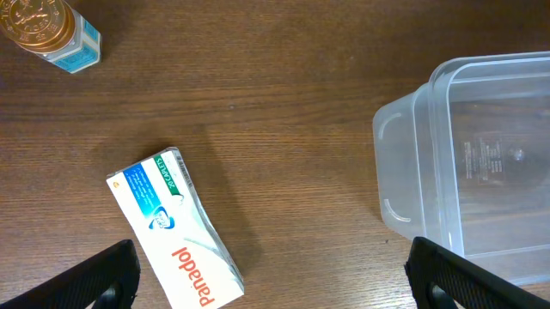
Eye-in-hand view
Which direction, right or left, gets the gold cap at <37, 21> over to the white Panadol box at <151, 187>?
right
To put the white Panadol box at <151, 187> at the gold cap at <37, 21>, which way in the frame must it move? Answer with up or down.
up
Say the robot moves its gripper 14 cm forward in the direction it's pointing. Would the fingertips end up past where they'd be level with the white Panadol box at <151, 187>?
yes
